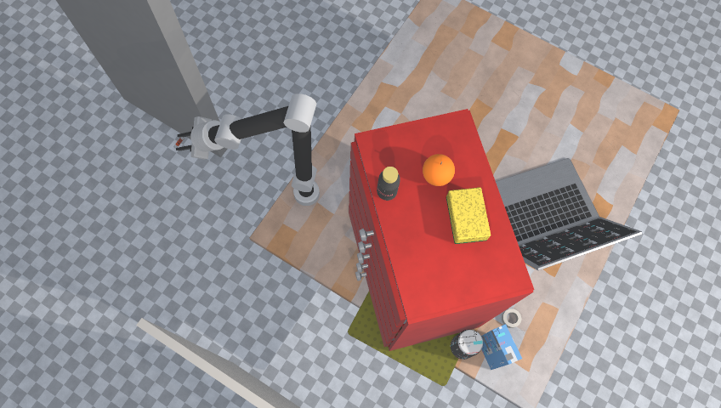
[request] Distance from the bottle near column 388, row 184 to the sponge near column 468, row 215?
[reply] Roughly 0.18 metres.
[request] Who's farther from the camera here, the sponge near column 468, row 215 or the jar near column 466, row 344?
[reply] The farther one is the jar.
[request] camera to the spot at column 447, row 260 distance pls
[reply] Somewhere near 1.19 metres.
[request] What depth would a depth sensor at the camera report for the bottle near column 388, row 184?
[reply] It's 1.16 metres away.
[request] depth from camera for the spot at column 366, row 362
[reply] I'd say 2.48 metres.
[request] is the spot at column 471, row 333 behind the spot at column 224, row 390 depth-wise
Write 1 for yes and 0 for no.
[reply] 0
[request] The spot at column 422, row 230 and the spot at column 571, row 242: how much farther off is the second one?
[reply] That's about 0.41 metres.
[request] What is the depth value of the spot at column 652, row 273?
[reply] 2.65 metres, roughly.
